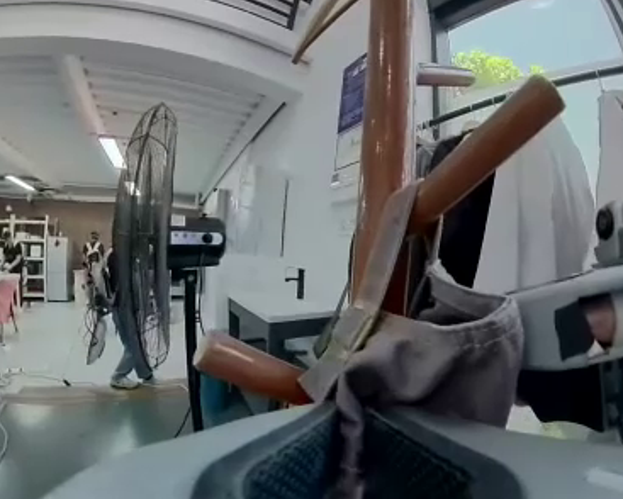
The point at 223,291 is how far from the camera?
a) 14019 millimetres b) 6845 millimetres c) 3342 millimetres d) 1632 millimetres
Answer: d
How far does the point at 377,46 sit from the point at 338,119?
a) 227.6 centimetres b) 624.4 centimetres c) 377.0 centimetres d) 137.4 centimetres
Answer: d
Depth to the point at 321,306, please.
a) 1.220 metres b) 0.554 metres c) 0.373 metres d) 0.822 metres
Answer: a
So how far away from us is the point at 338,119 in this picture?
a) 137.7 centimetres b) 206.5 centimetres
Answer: a
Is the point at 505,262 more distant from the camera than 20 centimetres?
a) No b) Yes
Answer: b
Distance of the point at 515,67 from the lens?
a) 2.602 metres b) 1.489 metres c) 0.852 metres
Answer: c
